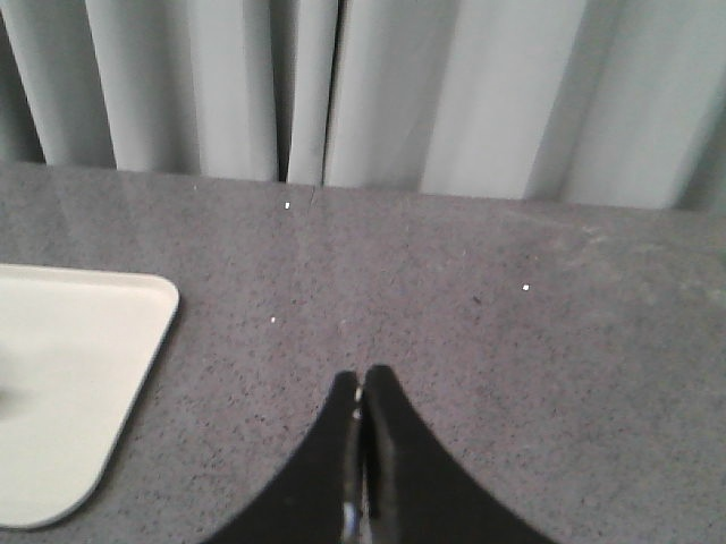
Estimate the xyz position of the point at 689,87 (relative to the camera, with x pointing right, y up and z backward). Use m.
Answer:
(0.343, 0.178, -0.586)

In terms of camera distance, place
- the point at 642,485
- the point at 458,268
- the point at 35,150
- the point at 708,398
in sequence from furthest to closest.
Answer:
the point at 35,150 > the point at 458,268 > the point at 708,398 > the point at 642,485

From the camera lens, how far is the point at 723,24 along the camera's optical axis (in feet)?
1.784

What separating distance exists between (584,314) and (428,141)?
0.908 feet

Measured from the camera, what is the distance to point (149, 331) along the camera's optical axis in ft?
1.457

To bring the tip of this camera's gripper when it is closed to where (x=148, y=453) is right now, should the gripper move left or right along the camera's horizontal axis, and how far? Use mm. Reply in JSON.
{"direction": "left", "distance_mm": 139}

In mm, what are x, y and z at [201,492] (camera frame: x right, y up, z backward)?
(-97, -143, -343)

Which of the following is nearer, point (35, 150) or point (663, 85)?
point (663, 85)

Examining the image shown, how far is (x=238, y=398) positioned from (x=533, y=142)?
419mm

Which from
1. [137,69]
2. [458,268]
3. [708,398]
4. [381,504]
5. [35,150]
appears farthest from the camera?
[35,150]

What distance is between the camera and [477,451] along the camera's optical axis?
37.9 cm

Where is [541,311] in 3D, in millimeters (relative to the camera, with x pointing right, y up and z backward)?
(162, -46, -498)

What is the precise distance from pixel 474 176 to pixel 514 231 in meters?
0.103

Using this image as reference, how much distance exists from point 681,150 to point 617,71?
4.45 inches

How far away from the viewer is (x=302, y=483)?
0.241 feet

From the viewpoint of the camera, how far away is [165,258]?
52.3 centimetres

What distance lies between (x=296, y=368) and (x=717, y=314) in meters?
0.383

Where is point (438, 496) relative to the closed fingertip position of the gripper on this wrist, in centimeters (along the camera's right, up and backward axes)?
(0.7, 0.3, 4.7)

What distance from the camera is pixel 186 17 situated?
22.63 inches

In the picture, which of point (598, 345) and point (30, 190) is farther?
point (30, 190)

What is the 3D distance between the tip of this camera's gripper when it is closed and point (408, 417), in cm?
2.7

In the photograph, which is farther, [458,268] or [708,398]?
[458,268]

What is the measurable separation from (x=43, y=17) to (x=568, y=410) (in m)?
0.620

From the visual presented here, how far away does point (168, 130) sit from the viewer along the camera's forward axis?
653 millimetres

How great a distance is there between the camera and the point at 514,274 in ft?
1.764

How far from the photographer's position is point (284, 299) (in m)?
0.488

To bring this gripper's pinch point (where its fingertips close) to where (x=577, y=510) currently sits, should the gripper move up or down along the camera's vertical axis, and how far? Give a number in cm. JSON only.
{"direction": "down", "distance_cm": 12.5}
